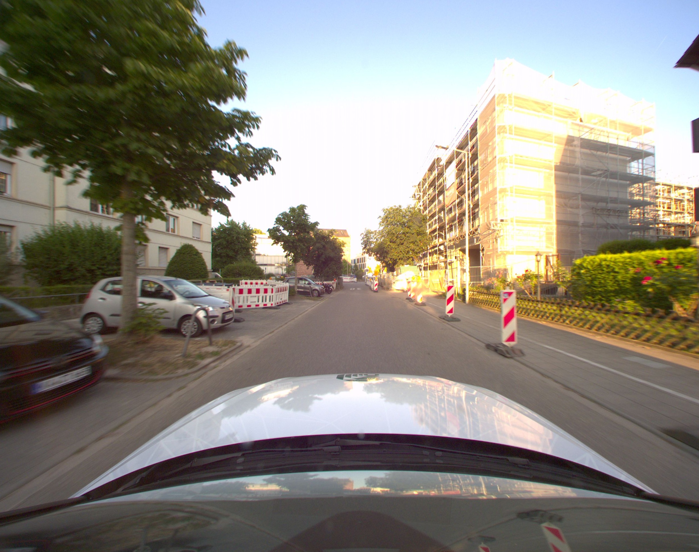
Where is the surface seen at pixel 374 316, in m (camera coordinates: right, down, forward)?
(0.80, 1.63, 10.19)

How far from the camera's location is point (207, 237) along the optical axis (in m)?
28.6

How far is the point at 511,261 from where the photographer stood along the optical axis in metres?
17.5

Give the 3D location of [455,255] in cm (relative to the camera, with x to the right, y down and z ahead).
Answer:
(1068, -194, 2771)

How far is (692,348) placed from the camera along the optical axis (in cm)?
473

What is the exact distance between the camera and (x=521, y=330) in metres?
7.43

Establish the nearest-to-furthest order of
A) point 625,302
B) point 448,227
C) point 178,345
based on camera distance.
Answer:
point 178,345 < point 625,302 < point 448,227

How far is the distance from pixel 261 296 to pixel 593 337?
1334cm

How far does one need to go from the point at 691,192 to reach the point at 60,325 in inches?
763

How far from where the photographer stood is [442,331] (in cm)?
746

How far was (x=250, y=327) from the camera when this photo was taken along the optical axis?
825cm

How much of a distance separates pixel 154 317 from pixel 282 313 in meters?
5.89

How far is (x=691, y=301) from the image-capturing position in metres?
7.13

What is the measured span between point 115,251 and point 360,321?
11.4m

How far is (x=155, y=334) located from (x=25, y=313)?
1.88m

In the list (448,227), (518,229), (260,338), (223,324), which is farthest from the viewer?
(448,227)

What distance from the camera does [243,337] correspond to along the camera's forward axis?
6860 millimetres

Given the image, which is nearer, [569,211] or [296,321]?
[296,321]

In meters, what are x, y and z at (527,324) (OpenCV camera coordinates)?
(5.39, 1.53, 8.17)

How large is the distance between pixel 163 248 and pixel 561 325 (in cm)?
2706

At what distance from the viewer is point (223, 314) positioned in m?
7.31

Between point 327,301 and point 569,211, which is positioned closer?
point 327,301

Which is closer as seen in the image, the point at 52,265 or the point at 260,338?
the point at 260,338
